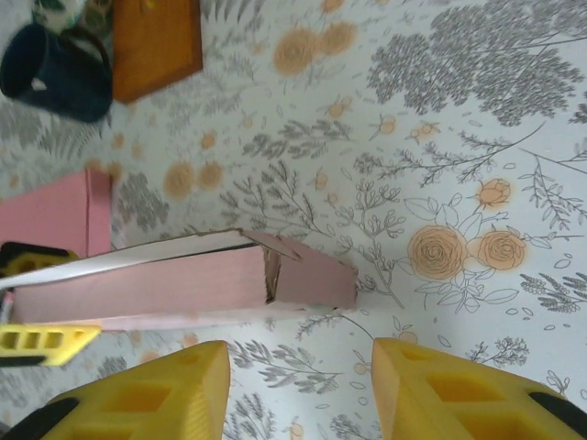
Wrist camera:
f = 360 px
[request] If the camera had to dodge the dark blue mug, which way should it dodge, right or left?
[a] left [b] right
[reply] [b]
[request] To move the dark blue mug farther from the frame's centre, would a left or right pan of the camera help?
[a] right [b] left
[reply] [a]
